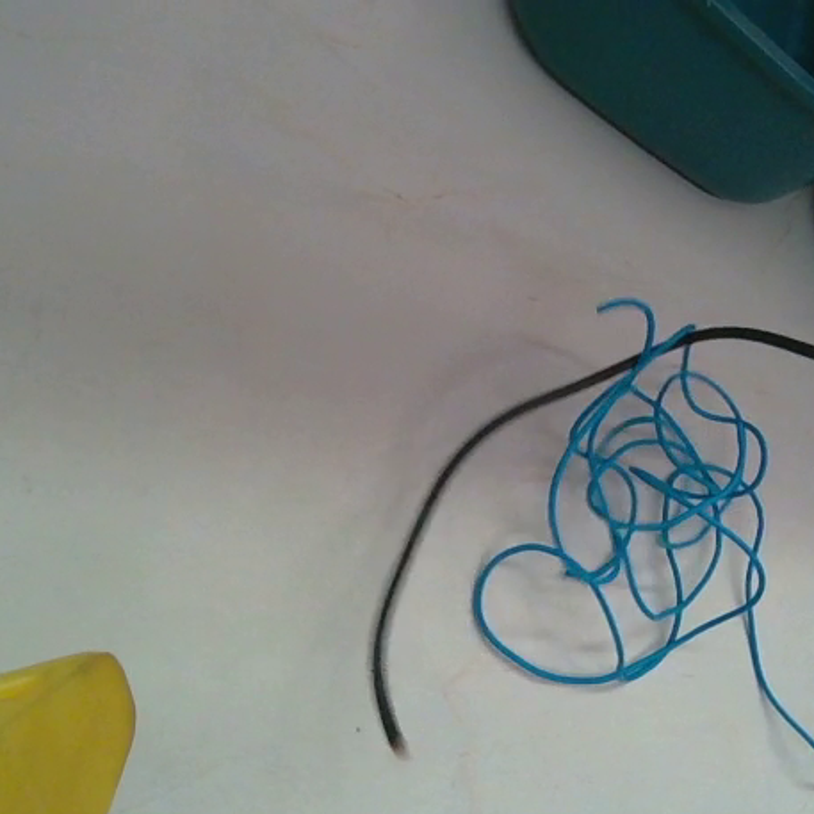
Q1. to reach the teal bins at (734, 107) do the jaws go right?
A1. yes

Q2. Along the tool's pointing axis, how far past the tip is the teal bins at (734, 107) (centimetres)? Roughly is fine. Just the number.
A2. 17

